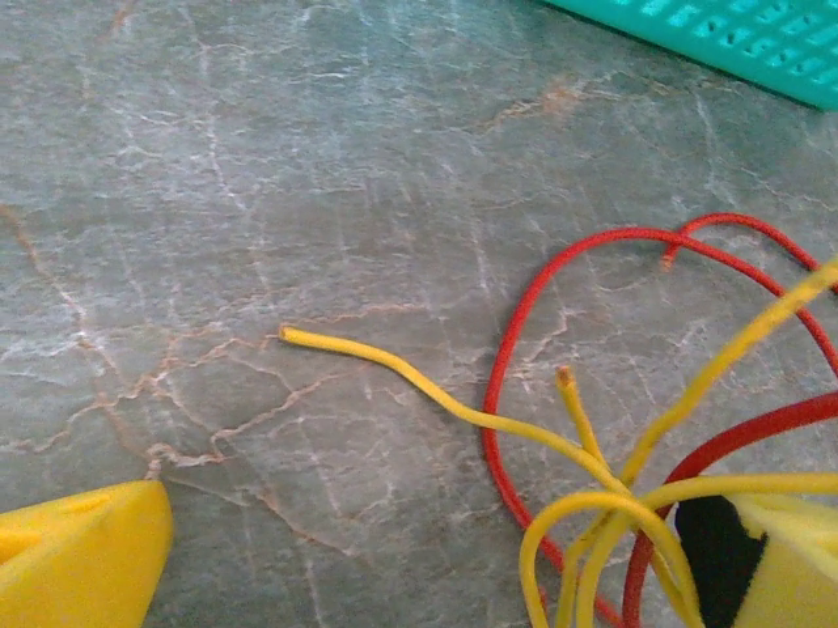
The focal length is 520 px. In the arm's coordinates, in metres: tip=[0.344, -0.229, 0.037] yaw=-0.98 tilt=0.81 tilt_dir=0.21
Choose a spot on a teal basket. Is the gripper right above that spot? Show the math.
Teal basket: pixel (778, 45)
Where the gripper would land: (380, 498)
Offset right in the picture ≈ 0.126 m
Offset up in the picture ≈ 0.139 m
Picture right, in the arm's axes = (cos(yaw), sin(yaw)) = (cos(-0.98), sin(-0.98)) = (0.557, -0.830)
Picture up, in the arm's axes = (-sin(yaw), cos(yaw)) = (0.830, 0.557)
Move = offset right × picture right + offset up × picture up = 0.126 × (0.557, -0.830) + 0.139 × (0.830, 0.557) = (0.186, -0.027) m
New position = tip + move = (0.344, -0.229) + (0.186, -0.027) = (0.530, -0.256) m
Distance to move = √(0.186² + (-0.027)²) = 0.188 m
Lined up (within 0.02 m)? 0.188 ≥ 0.02, so no
